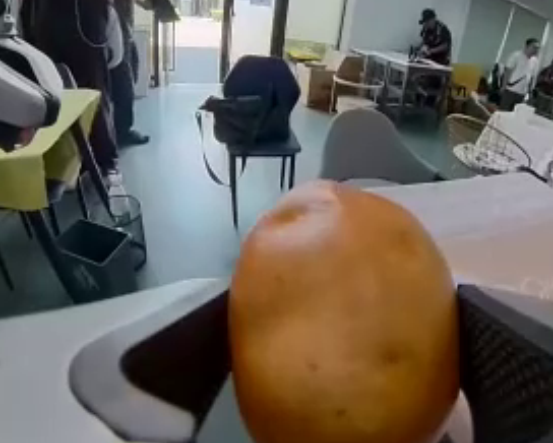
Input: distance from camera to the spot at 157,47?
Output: 11.0 feet
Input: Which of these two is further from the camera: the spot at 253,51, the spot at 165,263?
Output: the spot at 253,51
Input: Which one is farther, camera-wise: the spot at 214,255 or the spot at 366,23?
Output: the spot at 366,23
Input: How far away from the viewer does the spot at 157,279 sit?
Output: 4.6 feet
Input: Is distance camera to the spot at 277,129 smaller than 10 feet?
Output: yes
